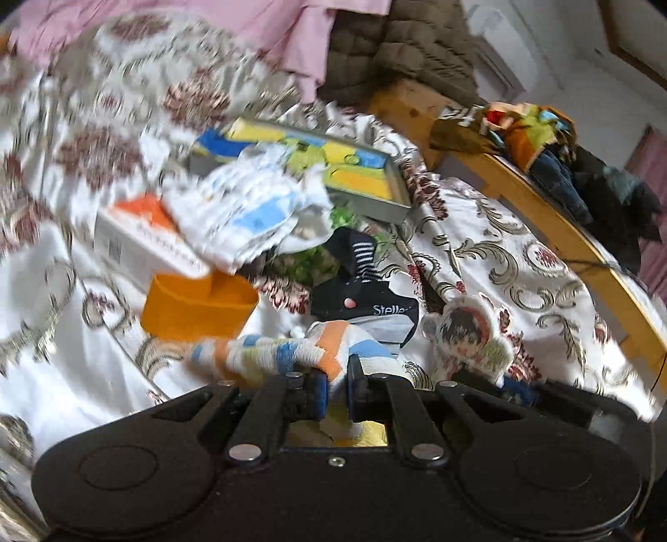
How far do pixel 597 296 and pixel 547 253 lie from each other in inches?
6.66

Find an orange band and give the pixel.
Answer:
(196, 309)

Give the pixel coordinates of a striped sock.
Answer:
(284, 355)

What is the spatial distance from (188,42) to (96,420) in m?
0.77

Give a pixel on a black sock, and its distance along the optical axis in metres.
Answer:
(363,300), 0.287 metres

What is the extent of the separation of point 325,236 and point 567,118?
779mm

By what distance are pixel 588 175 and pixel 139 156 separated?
33.25 inches

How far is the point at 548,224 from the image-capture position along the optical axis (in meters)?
0.51

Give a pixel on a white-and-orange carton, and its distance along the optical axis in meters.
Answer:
(138, 238), 0.216 meters

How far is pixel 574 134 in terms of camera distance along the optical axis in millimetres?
581

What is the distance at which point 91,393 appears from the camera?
139 millimetres

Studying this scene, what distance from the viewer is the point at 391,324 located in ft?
0.91

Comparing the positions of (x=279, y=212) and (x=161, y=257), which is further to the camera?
(x=279, y=212)

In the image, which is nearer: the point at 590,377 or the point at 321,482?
the point at 321,482

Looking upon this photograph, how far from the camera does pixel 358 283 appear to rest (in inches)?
11.72

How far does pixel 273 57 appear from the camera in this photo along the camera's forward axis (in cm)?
76.3

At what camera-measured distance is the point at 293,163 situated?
20.98 inches

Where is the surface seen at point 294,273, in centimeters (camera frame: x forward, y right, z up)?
(34.3, -4.8, 1.6)

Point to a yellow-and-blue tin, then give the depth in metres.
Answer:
[346,175], 0.564 metres

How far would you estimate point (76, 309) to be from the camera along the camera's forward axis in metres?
0.16

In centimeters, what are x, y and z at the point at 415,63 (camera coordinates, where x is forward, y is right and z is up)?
(66.6, 21.3, 60.7)

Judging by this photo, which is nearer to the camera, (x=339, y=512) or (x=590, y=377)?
(x=339, y=512)

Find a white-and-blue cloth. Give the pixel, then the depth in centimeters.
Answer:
(250,217), 24.5 centimeters
